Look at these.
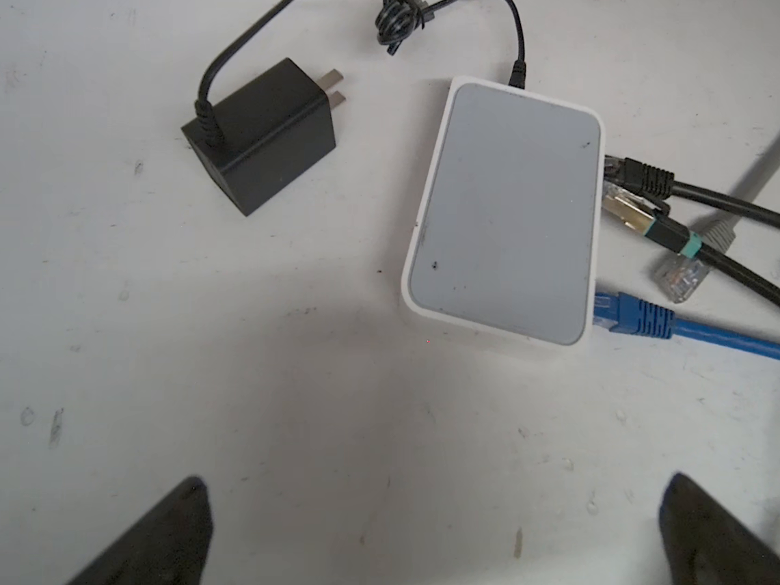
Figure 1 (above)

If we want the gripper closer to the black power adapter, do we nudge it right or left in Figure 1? Left
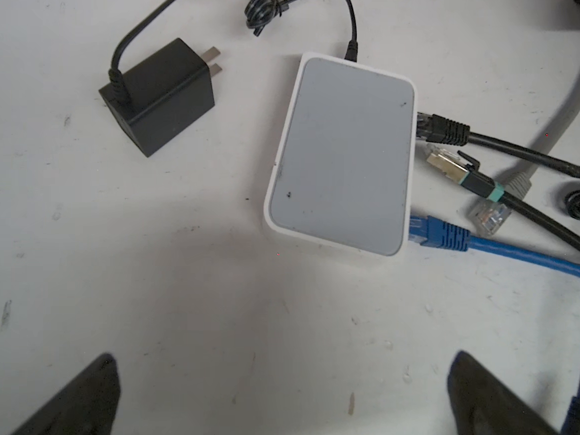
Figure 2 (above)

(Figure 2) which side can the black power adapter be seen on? Left
